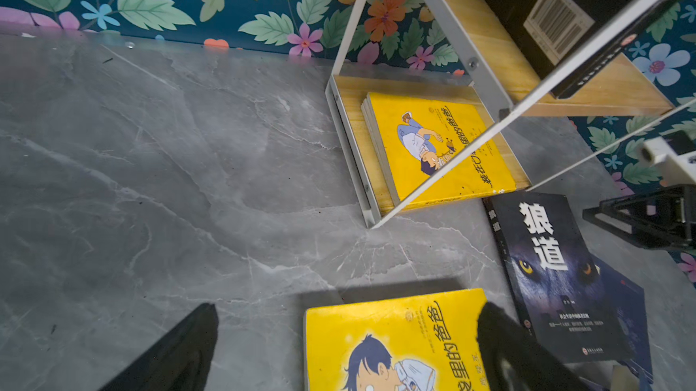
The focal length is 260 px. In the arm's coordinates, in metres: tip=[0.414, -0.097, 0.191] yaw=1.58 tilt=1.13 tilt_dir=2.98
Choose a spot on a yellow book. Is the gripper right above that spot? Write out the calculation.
Yellow book: pixel (392, 349)
Where the gripper would land: (274, 354)
Error right in the image ≈ 0.104 m
Error up in the image ≈ 0.004 m
Image right, in the arm's axes = (cos(yaw), sin(yaw)) = (cos(1.58), sin(1.58)) = (-0.009, 1.000)
Image up, in the arm's axes = (-sin(yaw), cos(yaw)) = (-1.000, -0.009)
Move = error right × image right + error up × image up = 0.104 × (-0.009, 1.000) + 0.004 × (-1.000, -0.009) = (-0.005, 0.104) m
New position = tip + move = (0.414, -0.097) + (-0.005, 0.104) = (0.409, 0.007) m
Length of the move = √((-0.005)² + 0.104²) = 0.104 m
Lined up (within 0.02 m)? 0.104 ≥ 0.02, so no
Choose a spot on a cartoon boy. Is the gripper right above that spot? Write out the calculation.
Cartoon boy: pixel (373, 380)
Where the gripper would land: (274, 354)
Error right in the image ≈ 0.085 m
Error up in the image ≈ -0.018 m
Image right, in the arm's axes = (cos(yaw), sin(yaw)) = (cos(1.58), sin(1.58)) = (-0.009, 1.000)
Image up, in the arm's axes = (-sin(yaw), cos(yaw)) = (-1.000, -0.009)
Move = error right × image right + error up × image up = 0.085 × (-0.009, 1.000) + (-0.018) × (-1.000, -0.009) = (0.017, 0.085) m
New position = tip + move = (0.414, -0.097) + (0.017, 0.085) = (0.431, -0.012) m
Length of the move = √(0.017² + 0.085²) = 0.087 m
Lined up (within 0.02 m)? 0.087 ≥ 0.02, so no
